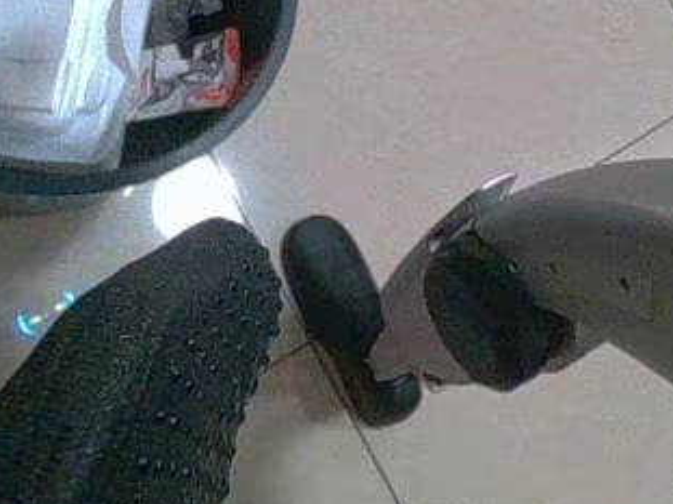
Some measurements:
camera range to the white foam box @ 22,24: 19.0 inches
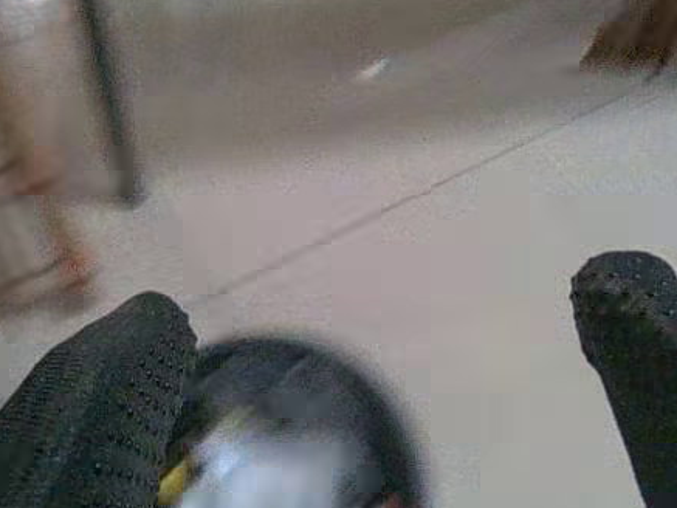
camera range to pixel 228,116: 36.4 inches
